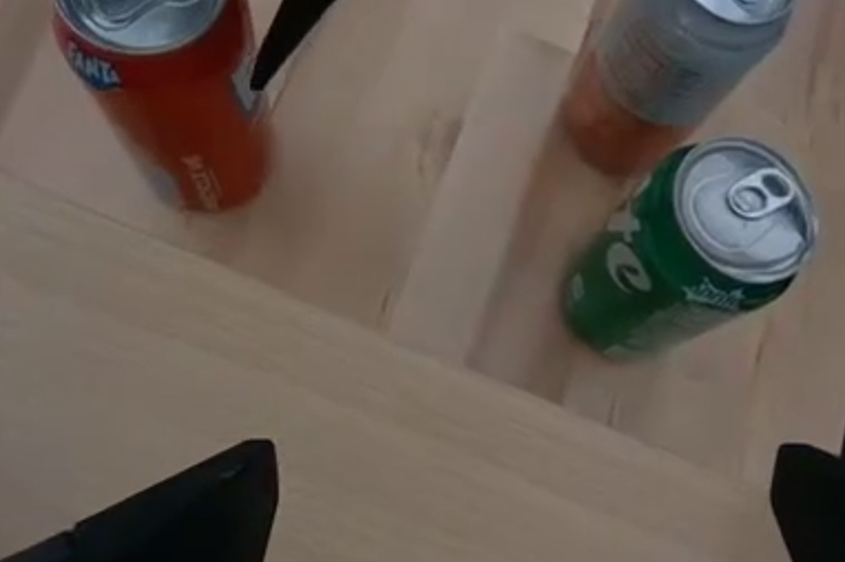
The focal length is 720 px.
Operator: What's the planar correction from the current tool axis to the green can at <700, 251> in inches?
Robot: 2.7 inches to the right; 0.2 inches up
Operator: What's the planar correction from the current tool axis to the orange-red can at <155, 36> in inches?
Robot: 4.4 inches to the left; 2.9 inches up
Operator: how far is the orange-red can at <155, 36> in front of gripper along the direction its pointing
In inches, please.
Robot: 6.0 inches
